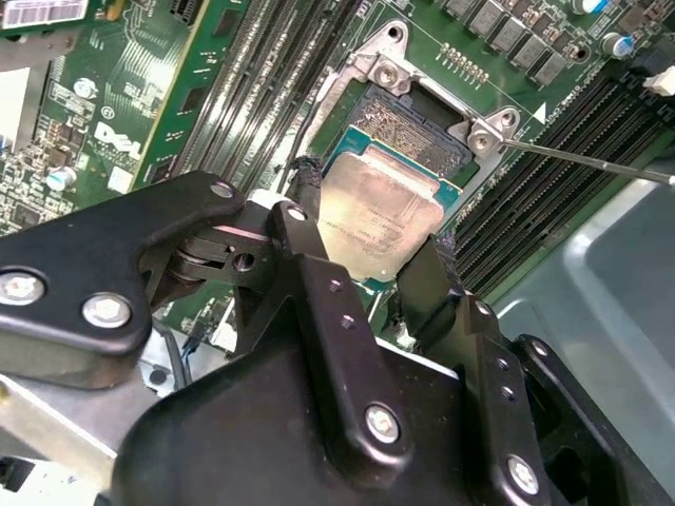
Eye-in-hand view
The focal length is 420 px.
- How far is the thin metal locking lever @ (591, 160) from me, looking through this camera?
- 4.9 inches.
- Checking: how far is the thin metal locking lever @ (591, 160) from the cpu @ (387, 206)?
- 2.5 inches.
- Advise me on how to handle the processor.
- Hold it gently by its edges and avoid touching the contacts on its underside.
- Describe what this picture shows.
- A black robotic gripper holds a processor near an open socket on a green circuit board, with rows of long memory slots on either side.
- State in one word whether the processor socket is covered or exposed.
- Exposed
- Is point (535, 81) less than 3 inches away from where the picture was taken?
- Nope.
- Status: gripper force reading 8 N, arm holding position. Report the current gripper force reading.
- 8 N
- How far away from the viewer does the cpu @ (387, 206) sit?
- 5.6 inches.
